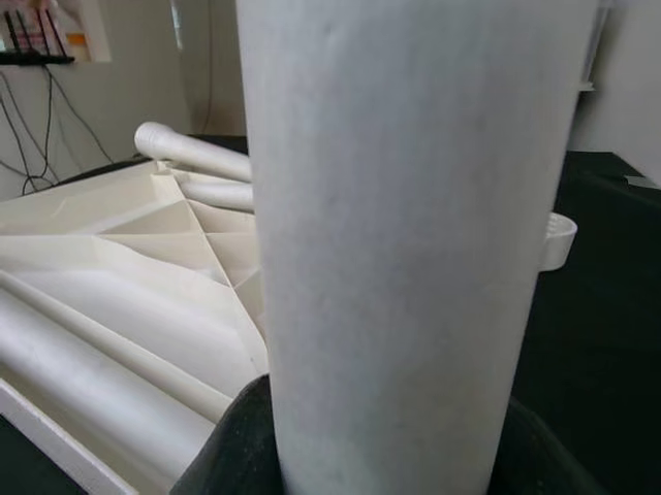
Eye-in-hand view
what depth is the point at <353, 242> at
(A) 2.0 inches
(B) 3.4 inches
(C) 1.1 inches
(A)
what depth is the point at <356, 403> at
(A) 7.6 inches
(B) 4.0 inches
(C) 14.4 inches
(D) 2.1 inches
(D)
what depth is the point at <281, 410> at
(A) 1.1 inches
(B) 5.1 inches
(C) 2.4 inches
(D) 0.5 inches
(C)
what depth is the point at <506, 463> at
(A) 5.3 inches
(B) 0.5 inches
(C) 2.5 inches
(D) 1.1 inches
(C)
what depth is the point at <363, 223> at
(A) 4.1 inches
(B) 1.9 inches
(B)
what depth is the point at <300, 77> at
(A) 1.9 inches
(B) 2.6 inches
(A)
